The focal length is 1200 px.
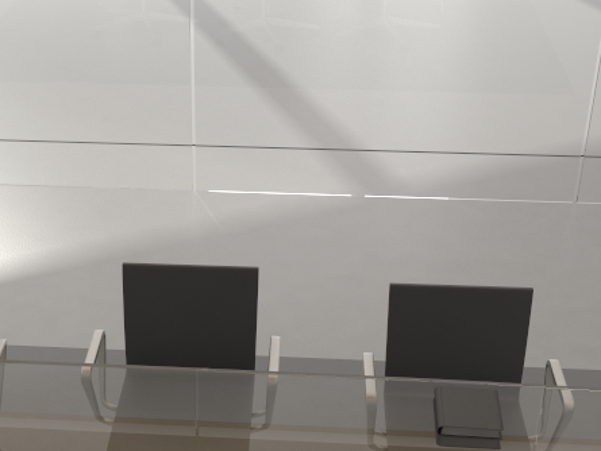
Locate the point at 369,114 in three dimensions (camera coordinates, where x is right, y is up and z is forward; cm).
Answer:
(32, 53, 584)

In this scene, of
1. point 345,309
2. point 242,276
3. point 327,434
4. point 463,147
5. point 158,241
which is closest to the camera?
point 327,434

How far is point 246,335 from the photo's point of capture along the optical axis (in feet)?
12.2

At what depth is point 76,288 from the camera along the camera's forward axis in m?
5.12

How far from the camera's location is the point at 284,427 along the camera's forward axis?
3.06 m

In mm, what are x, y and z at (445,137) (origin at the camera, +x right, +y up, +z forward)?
(689, 420, 5886)

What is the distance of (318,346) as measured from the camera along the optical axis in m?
4.77

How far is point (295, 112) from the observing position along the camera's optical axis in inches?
230

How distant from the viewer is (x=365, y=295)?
515 centimetres

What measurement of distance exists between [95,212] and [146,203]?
27 cm

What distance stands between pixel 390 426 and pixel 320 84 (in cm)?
295

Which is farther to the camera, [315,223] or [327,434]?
[315,223]

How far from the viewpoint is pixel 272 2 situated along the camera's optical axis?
221 inches

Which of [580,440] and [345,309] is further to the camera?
[345,309]

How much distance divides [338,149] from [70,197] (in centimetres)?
134

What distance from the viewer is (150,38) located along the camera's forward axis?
5.69 m

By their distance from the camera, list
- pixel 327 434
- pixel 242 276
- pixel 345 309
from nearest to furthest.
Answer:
pixel 327 434 < pixel 242 276 < pixel 345 309

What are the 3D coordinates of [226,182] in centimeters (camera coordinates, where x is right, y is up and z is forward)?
(-37, 21, 602)

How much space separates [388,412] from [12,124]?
3368mm

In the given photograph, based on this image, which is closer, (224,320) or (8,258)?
(224,320)

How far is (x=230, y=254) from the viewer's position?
5442mm

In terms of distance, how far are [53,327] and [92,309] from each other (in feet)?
0.67

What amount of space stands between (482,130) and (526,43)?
0.45 m
